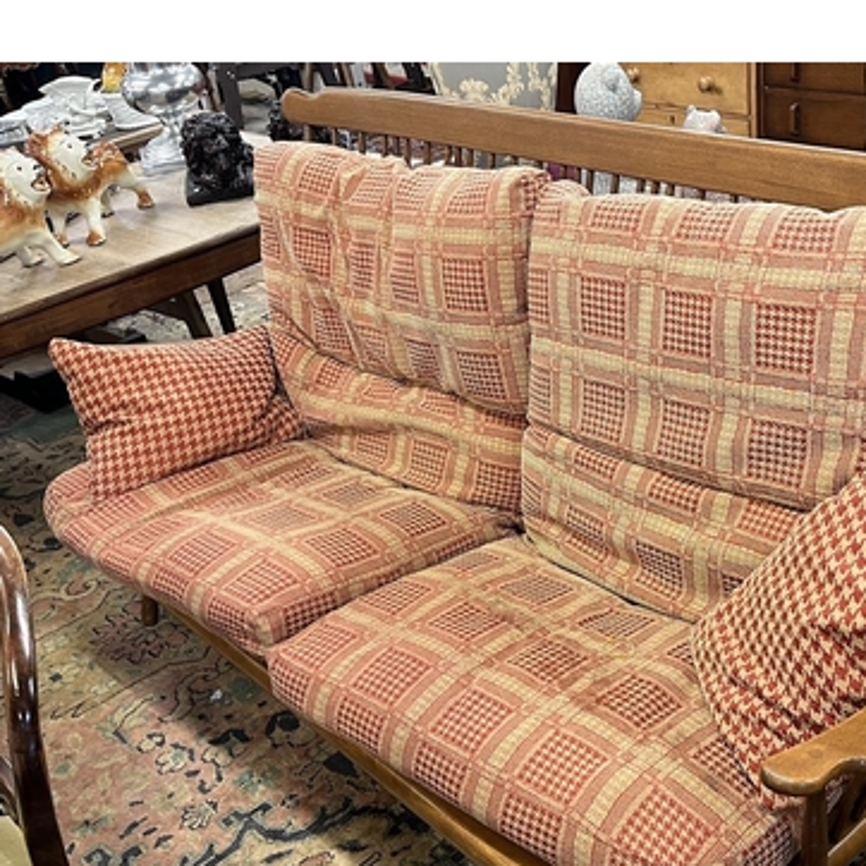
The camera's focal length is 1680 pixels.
What's the distance to the red houndstooth pillow @ (x=855, y=604) from the camera position in m? Use a full sentence.
=> The red houndstooth pillow @ (x=855, y=604) has a depth from the camera of 1.95 m.
Is the breadth of the black figurine @ (x=216, y=159) smaller than 0.076 m? (Y/N)
=> N
whats closer to the camera the black figurine @ (x=216, y=159) or the plaid seat cushion @ (x=546, y=726)
Use a full sentence.
=> Out of the black figurine @ (x=216, y=159) and the plaid seat cushion @ (x=546, y=726), closest to the camera is the plaid seat cushion.
Distance of the plaid back cushion @ (x=754, y=371) from the lens in m? Use a full sentence.
=> Judging by eye, the plaid back cushion @ (x=754, y=371) is 2.17 m from the camera.
What's the depth to the ercol sofa in m? Use a full sentence.
=> The ercol sofa appears at a camera distance of 2.40 m.
